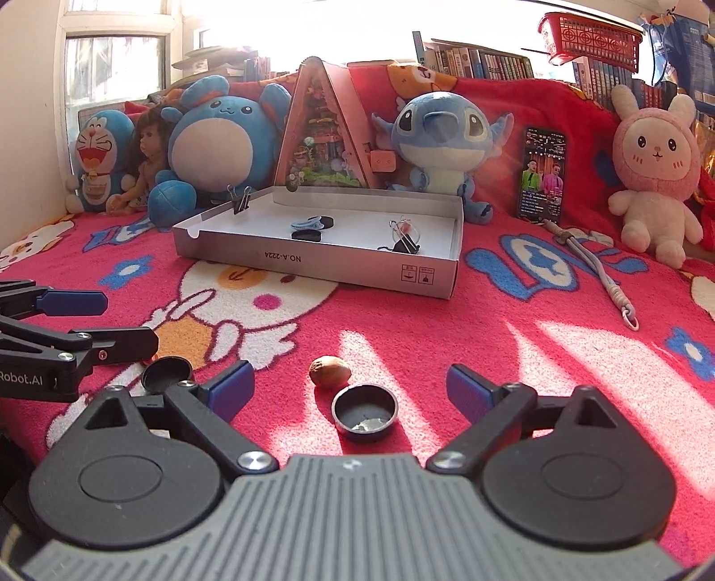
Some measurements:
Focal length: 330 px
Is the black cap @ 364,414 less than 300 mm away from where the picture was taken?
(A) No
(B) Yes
B
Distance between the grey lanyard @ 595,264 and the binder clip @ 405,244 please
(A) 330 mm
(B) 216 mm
B
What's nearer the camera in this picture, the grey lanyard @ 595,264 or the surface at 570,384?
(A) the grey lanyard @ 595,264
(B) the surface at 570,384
B
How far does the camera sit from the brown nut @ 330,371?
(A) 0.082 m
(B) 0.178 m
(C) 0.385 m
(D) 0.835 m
B
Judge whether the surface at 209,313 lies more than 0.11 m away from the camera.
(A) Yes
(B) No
A
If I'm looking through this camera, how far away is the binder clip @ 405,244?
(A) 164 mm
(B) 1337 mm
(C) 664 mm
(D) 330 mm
D
